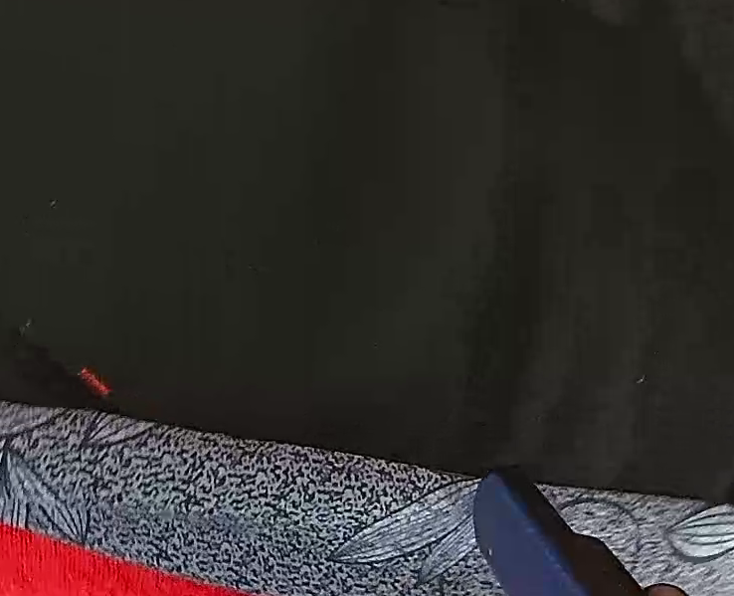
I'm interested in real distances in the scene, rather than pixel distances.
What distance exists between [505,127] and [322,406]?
3.34 inches

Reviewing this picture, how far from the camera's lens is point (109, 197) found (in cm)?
13.6

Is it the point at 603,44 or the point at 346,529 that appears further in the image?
the point at 603,44

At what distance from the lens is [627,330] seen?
0.151m

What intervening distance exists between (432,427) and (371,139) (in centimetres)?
7.0

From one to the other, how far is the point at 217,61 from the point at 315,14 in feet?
0.099

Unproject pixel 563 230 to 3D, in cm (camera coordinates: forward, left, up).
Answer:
(15.2, -5.1, 1.7)

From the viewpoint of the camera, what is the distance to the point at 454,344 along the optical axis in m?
0.146

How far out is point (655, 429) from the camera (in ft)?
0.492

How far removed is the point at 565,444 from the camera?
14.6cm

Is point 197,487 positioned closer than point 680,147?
Yes

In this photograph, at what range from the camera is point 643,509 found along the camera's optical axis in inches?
5.70

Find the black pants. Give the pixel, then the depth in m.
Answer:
[259, 126], 0.146 m

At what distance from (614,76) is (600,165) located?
29 mm

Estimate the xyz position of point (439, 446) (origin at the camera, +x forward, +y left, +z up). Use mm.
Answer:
(142, -18, -34)

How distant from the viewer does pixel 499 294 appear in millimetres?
150

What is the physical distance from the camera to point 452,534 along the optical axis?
129 mm

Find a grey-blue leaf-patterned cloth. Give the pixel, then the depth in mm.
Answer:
[209, 506], 123 mm

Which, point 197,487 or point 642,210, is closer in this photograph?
point 197,487
